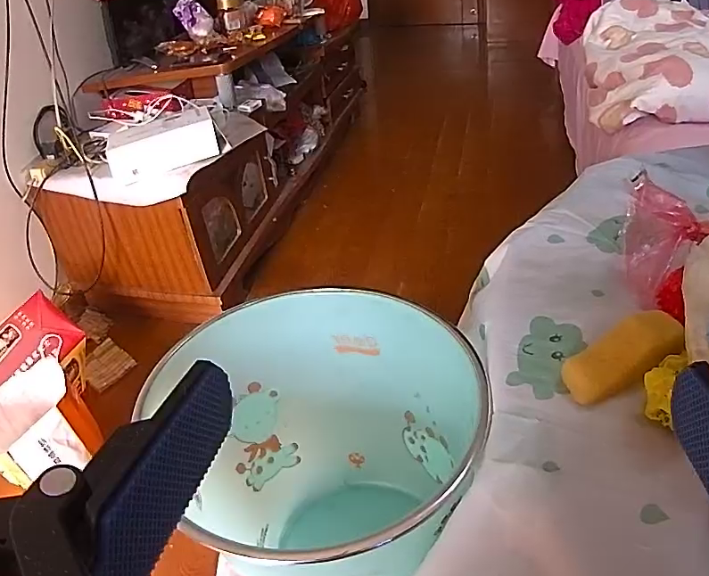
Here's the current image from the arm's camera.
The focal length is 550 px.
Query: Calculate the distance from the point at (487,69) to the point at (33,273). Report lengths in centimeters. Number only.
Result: 245.8
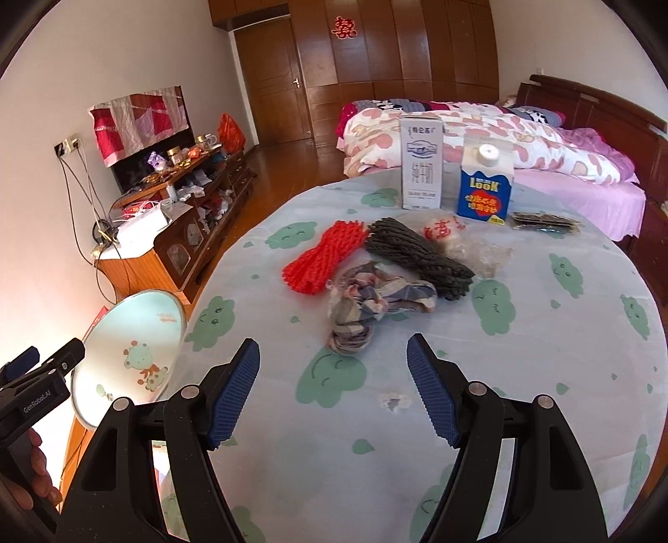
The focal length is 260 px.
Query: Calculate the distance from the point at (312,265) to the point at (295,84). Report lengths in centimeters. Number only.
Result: 393.1
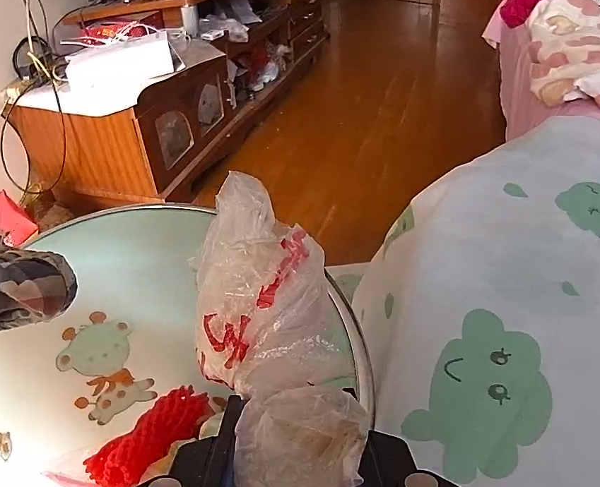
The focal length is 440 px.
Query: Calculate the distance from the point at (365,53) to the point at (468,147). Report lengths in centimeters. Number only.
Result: 101.3
